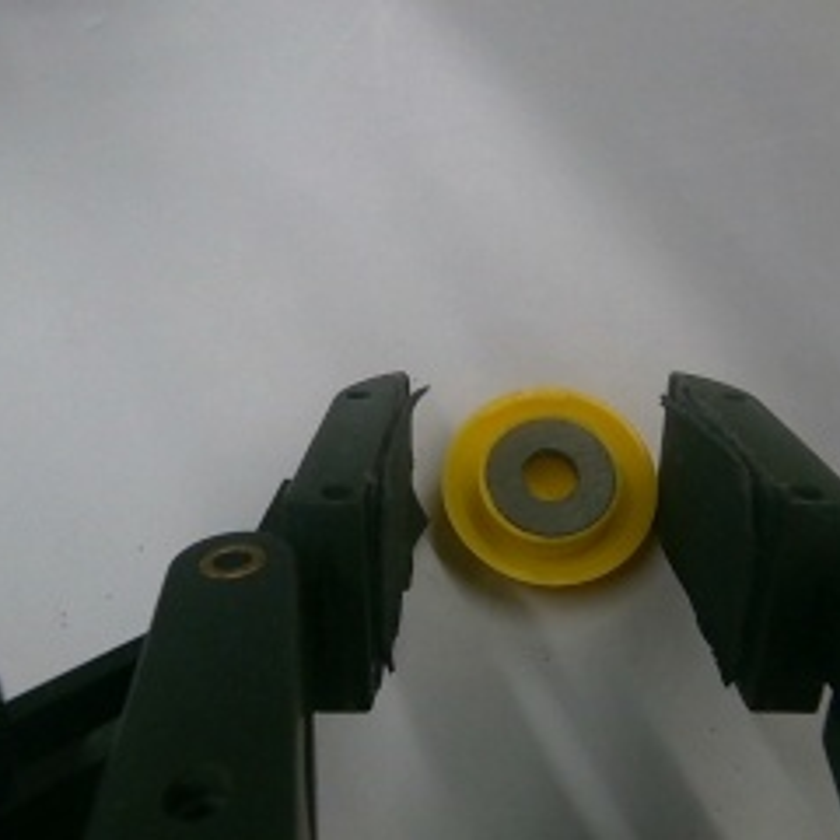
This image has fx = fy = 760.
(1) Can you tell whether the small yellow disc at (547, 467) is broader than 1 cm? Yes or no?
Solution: Yes.
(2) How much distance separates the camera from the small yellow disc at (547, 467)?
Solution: Estimated at 4 in.
